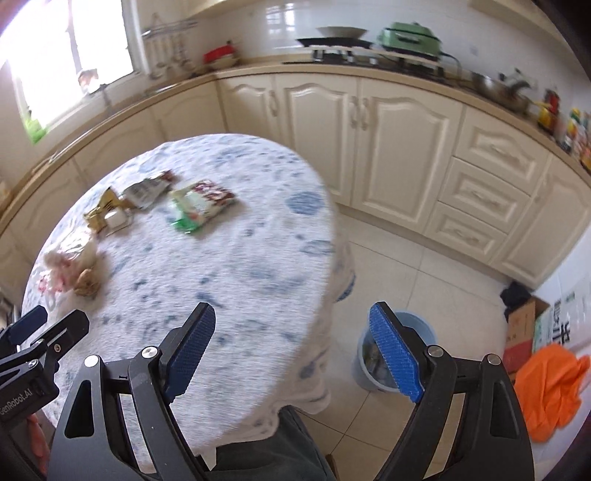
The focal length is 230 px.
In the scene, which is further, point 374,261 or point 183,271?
point 374,261

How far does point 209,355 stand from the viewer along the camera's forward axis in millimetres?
136

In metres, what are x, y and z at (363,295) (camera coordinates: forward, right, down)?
(0.866, 0.292, 0.208)

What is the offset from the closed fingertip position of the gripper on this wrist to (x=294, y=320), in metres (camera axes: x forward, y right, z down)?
(0.020, 0.002, 0.016)

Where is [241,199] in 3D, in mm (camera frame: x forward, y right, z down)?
(244, -53, -48)

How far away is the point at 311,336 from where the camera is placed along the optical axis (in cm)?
14.4

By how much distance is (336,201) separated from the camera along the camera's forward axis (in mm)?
1116

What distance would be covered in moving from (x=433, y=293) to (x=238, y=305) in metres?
0.95

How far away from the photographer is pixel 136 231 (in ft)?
0.75

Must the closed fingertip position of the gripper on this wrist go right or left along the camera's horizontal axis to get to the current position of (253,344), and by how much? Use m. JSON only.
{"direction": "left", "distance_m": 0.025}

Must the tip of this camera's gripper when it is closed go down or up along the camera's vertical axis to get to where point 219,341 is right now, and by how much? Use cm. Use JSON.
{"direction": "down", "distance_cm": 3.2}

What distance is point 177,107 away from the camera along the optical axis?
844 millimetres

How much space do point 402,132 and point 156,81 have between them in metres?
1.49

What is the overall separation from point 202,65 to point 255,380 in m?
1.89

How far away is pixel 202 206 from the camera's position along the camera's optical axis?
22.1 cm

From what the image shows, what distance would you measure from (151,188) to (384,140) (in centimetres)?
79.2

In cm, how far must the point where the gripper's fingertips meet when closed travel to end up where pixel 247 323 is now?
4.2

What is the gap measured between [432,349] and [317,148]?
1.00m

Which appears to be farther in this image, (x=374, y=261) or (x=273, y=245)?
(x=374, y=261)

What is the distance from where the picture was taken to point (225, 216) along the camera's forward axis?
0.23 meters

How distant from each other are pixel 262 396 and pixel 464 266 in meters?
1.17

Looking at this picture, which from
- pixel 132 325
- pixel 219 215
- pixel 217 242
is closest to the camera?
pixel 132 325

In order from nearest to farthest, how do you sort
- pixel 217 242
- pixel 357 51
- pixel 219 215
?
pixel 217 242, pixel 219 215, pixel 357 51

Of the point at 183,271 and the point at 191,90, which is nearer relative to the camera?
the point at 183,271

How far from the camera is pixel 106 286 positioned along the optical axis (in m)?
0.18

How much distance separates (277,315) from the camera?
153 millimetres

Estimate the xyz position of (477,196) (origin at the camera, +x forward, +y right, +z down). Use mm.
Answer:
(639, 716, -179)
